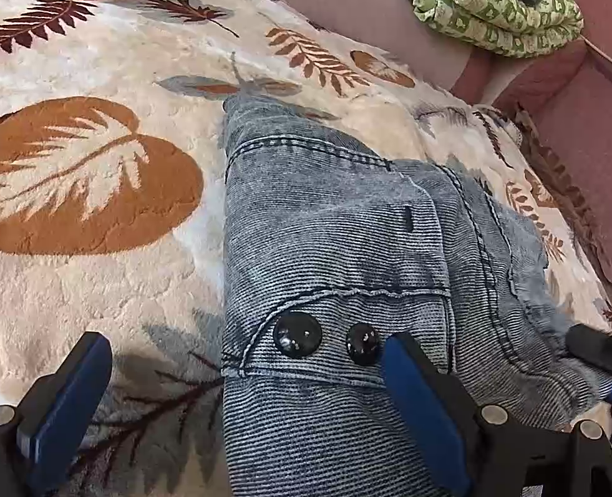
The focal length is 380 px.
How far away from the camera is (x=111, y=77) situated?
212 millimetres

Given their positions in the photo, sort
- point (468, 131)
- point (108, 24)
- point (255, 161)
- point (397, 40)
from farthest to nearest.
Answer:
point (397, 40) > point (468, 131) > point (108, 24) > point (255, 161)

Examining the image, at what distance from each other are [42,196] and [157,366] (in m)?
0.088

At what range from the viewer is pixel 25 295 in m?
0.106

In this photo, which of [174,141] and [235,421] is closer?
[235,421]

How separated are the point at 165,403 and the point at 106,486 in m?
0.037

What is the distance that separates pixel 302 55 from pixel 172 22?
15.4cm

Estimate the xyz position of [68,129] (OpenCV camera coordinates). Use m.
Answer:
(-0.121, -0.062, 0.164)

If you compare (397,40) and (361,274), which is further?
(397,40)

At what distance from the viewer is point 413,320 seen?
135mm

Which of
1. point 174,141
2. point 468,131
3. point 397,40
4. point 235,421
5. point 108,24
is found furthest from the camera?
point 397,40

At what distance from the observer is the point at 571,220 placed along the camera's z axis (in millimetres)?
639

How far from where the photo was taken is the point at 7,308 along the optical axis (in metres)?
0.100

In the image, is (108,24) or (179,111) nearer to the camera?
(179,111)

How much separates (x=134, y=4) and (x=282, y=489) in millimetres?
415

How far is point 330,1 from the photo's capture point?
585 mm

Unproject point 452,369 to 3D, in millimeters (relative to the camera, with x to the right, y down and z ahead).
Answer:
(56, 45, 132)

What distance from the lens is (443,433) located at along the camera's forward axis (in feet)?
0.248

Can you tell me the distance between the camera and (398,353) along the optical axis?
106 mm

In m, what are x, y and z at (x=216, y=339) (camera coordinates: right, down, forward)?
(-0.034, 0.035, 0.142)

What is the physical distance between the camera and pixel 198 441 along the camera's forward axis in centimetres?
11.7

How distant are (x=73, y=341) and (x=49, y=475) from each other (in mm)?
63

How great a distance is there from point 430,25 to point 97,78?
0.622 m
